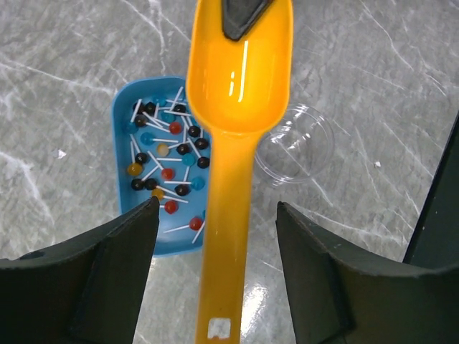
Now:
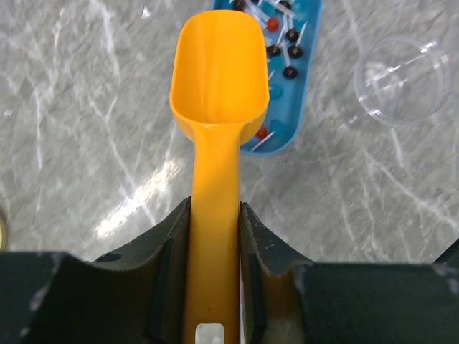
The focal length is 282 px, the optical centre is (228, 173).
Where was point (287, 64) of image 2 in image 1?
[198, 155]
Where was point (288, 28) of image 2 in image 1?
[189, 125]
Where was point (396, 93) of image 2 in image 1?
[302, 145]
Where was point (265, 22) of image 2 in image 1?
[167, 128]
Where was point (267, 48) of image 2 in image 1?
[177, 148]
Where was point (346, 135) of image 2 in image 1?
[273, 196]
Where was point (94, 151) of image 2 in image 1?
hidden
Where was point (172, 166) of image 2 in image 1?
hidden
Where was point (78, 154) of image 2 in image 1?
hidden
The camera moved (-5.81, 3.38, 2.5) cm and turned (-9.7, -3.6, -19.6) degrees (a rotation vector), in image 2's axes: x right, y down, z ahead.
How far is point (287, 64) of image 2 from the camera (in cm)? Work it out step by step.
In image 1: (198, 155)
Lens distortion: small
With the camera's turn undone = (198, 155) rotated by (9.7, 3.6, 19.6) degrees = (231, 101)
Shift in x = 231 − 287 = -56 px
Pixels from centre = 231 − 228 = 3 px
Depth = (focal length × move right − pixels from centre × move ahead) ÷ shift = (282 × (-5.81) − 3 × 2.5) ÷ (-56) = (-1638.42 − 7.5) ÷ (-56) = -1645.92 ÷ (-56) = 29.4 cm
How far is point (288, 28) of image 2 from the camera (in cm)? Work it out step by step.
In image 1: (189, 125)
Lens distortion: small
With the camera's turn undone = (189, 125) rotated by (9.7, 3.6, 19.6) degrees = (233, 67)
Shift in x = 233 − 288 = -55 px
Pixels from centre = 233 − 228 = 5 px
Depth = (focal length × move right − pixels from centre × move ahead) ÷ shift = (282 × (-5.81) − 5 × 2.5) ÷ (-55) = (-1638.42 − 12.5) ÷ (-55) = -1650.92 ÷ (-55) = 30.0 cm
